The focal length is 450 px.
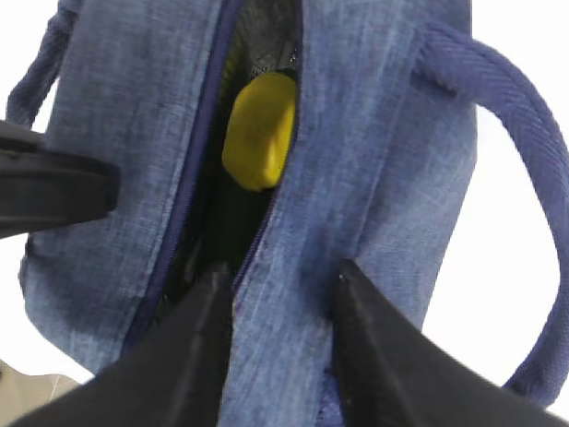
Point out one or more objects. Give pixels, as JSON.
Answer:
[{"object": "lemon", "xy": [259, 130]}]

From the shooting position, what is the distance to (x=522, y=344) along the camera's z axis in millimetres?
280

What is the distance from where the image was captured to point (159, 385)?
68mm

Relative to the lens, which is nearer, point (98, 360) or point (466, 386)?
point (466, 386)

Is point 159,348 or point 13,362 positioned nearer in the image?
point 159,348

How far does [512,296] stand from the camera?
28.3 centimetres

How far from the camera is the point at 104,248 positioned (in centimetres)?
15.0

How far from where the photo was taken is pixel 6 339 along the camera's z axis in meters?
0.423

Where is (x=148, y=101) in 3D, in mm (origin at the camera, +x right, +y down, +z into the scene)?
(-42, -34, 138)

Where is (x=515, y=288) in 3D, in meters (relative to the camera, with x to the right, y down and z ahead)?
(0.142, 0.046, 0.283)

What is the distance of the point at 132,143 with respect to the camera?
14.1cm

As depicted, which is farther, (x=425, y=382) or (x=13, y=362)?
(x=13, y=362)

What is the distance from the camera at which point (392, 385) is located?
2.71 inches

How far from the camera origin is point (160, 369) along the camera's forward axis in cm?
7.3

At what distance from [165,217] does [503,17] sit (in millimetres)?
267

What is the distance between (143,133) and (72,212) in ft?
0.109

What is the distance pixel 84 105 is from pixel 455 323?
0.826 feet
